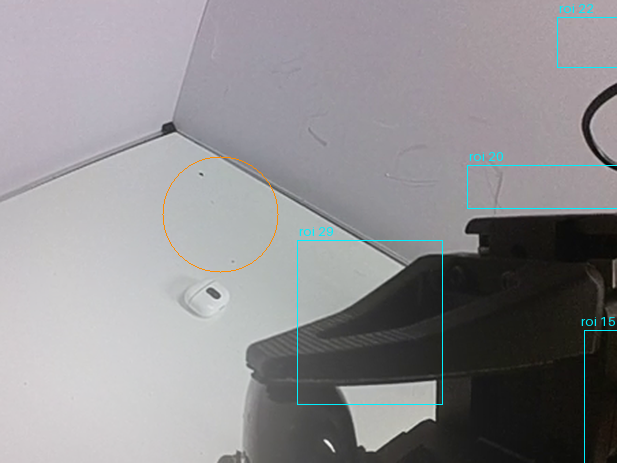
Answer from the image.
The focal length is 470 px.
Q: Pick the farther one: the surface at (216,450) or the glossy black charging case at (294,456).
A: the surface at (216,450)
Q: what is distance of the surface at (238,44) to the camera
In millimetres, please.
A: 808 millimetres
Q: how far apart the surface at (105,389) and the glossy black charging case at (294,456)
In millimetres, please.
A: 403 millimetres
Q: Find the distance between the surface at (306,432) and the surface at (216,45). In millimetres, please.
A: 858 millimetres
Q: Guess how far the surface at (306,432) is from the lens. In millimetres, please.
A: 81 millimetres
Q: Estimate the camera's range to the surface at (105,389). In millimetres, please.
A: 411 millimetres
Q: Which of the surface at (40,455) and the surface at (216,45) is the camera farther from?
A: the surface at (216,45)
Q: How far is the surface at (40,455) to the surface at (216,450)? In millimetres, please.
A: 167 millimetres
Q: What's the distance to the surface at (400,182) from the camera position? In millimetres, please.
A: 804 millimetres
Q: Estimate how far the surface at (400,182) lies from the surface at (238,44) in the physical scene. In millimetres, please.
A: 391 millimetres
